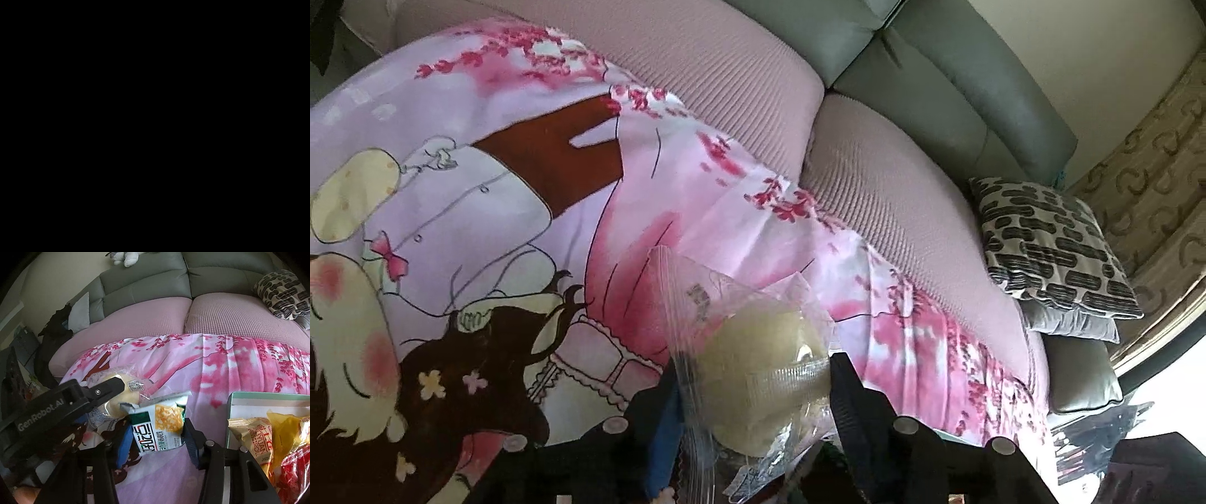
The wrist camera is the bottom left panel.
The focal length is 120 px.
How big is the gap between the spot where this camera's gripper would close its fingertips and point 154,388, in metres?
0.075

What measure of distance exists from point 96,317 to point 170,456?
4.031 ft

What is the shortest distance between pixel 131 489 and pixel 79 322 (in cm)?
128.9

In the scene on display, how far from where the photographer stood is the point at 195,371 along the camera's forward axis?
187 millimetres

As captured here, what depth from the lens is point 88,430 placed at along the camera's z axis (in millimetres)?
187

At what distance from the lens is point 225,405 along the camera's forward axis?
0.140 meters

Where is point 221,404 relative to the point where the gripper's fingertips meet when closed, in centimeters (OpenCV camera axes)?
(8.5, -1.6, 1.4)

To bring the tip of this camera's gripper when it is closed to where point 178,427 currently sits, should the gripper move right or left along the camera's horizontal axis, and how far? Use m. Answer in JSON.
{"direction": "right", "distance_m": 0.018}

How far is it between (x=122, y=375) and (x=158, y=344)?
0.514 feet

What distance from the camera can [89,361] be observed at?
0.331 meters

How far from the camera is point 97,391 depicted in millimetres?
94

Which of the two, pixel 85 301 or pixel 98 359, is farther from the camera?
pixel 85 301

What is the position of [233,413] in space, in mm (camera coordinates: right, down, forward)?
(97, 32, 127)

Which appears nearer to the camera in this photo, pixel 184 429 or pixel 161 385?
pixel 184 429

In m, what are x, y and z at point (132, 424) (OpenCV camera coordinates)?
(-0.023, 0.032, 0.103)

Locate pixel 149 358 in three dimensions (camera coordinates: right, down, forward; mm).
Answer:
(-15, -62, 240)

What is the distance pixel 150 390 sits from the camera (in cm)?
19.5

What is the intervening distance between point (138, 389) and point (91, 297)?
1278mm

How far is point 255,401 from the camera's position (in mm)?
114

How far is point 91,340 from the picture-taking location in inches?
20.00

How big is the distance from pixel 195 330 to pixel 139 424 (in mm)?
303

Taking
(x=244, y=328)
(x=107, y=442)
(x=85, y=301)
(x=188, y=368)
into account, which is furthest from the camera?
(x=85, y=301)

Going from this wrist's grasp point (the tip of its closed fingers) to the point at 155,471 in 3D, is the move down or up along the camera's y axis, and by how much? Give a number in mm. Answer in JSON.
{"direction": "down", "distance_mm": 65}

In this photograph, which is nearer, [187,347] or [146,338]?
[187,347]

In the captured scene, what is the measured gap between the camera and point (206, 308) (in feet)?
1.137

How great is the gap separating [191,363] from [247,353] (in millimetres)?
116

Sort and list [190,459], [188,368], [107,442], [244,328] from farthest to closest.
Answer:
[244,328]
[188,368]
[190,459]
[107,442]
